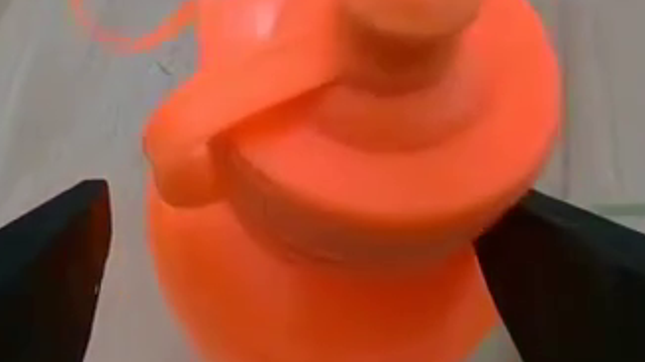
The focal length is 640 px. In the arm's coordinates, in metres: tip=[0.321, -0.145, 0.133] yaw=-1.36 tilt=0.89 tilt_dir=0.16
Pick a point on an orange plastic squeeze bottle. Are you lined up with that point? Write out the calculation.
Orange plastic squeeze bottle: at (351, 139)
Spot straight below the gripper: (289, 199)
Error right in the picture ≈ 0.003 m
Error up in the picture ≈ -0.004 m
Picture right, in the arm's axes = (cos(yaw), sin(yaw)) = (cos(-1.36), sin(-1.36)) = (0.209, -0.978)
Picture up, in the arm's axes = (-sin(yaw), cos(yaw)) = (0.978, 0.209)
Move = error right × picture right + error up × picture up = 0.003 × (0.209, -0.978) + (-0.004) × (0.978, 0.209) = (-0.003, -0.004) m
New position = tip + move = (0.321, -0.145) + (-0.003, -0.004) = (0.318, -0.149) m
Length of the move = √((-0.003)² + (-0.004)²) = 0.005 m
Lined up (within 0.02 m)? 0.005 < 0.02, so yes
